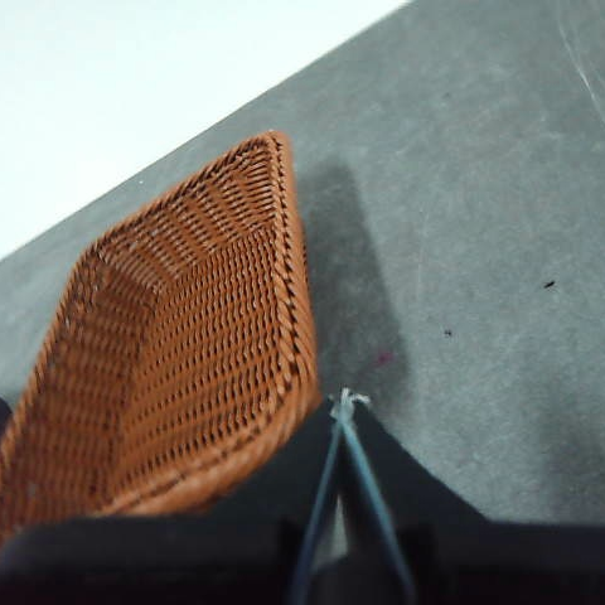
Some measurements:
Query: How far should I advance the hand so its fingertips are level with the basket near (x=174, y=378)?
[a] 0.349 m [b] 0.201 m
Result: b
Query: hmm, the basket... left of my hand or right?
[a] left [b] right
Result: a
